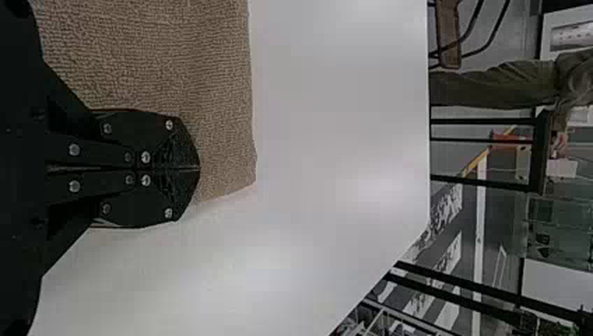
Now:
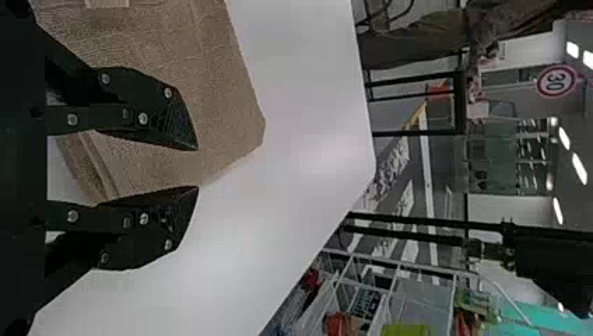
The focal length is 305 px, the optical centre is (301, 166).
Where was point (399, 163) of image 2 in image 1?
[450, 210]
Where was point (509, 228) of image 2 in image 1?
[589, 319]
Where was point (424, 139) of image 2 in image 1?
[481, 189]
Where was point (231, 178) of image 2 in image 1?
[222, 214]
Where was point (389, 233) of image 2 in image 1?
[427, 288]
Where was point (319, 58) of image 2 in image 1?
[378, 72]
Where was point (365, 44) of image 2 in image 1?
[433, 81]
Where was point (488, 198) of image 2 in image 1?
[549, 267]
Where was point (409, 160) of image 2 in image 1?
[461, 209]
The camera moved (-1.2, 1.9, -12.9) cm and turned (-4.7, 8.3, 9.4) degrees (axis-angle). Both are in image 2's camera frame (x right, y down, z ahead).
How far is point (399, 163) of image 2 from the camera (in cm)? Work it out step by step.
Match in image 1: (450, 210)
Lens distortion: small
With the camera's turn undone = (450, 210) rotated by (4.7, -8.3, -9.4) degrees = (401, 163)
Disparity in x = 401 - 399 = 2 px, too small to triangulate
Depth ≈ 397.5 cm
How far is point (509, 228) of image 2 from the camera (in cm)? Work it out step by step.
Match in image 1: (589, 319)
Lens distortion: small
With the camera's turn undone = (589, 319) rotated by (4.7, -8.3, -9.4) degrees = (524, 235)
Disparity in x = 524 - 509 = 15 px
Pixels from centre = 524 - 301 = 223 px
Depth = (focal length * move right - pixels from centre * move ahead) / disparity = (305 * (-1.2) - 223 * (-12.9)) / 15 = (-366 - (-2876.7)) / 15 = 2510.7 / 15 = 167.4 cm
